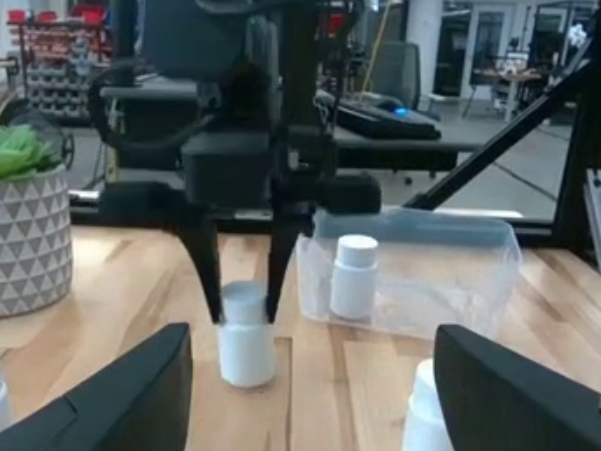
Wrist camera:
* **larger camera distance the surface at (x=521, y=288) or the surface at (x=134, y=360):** The surface at (x=521, y=288)
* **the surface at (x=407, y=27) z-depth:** 4.413 meters
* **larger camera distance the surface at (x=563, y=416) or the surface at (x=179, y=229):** The surface at (x=179, y=229)
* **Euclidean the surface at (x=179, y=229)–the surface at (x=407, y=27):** 4.384 meters
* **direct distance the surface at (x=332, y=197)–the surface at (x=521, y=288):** 0.374 meters
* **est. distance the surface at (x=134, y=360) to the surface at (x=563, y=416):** 0.059 meters
